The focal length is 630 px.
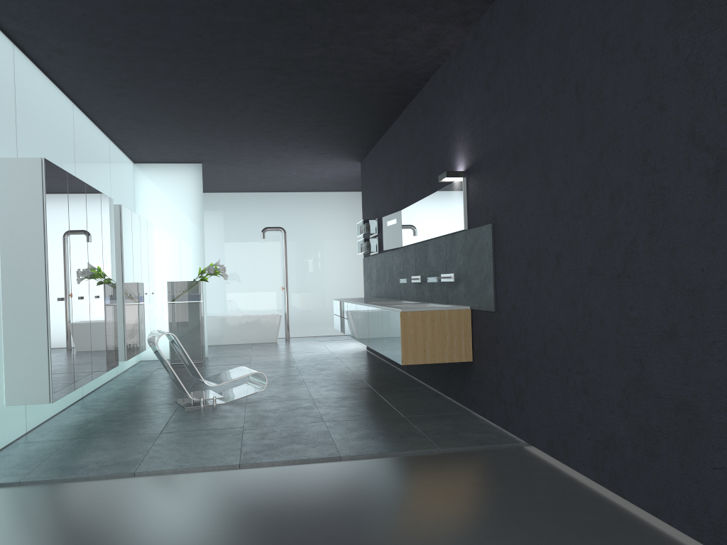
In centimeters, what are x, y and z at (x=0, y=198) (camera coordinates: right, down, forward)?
(-323, -78, 560)

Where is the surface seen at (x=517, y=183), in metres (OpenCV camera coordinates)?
(1.26, -0.84, 5.16)

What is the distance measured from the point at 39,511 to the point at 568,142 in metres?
4.21

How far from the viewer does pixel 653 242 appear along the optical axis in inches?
135

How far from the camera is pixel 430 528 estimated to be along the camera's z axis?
137 inches

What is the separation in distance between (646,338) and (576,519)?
43.2 inches

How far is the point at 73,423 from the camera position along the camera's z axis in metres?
6.50

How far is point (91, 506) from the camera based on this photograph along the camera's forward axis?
402 cm

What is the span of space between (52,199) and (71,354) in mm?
1545

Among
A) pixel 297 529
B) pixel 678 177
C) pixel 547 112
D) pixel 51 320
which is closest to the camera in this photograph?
pixel 678 177

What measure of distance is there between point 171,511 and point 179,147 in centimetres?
812

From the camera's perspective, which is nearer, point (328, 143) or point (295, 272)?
point (328, 143)

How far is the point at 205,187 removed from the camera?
600 inches

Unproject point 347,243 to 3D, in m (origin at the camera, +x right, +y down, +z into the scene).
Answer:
(-0.42, -1.12, 16.54)

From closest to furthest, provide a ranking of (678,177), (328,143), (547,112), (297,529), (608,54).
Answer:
(678,177), (297,529), (608,54), (547,112), (328,143)

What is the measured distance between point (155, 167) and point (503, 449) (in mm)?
9365

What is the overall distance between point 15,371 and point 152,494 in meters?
2.29

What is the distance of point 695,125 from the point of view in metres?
3.07

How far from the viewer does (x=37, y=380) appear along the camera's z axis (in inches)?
223

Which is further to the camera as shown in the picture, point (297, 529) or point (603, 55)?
point (603, 55)

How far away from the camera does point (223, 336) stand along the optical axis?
14.8 m

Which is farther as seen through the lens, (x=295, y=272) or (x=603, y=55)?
(x=295, y=272)

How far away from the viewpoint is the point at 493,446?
5.14 m
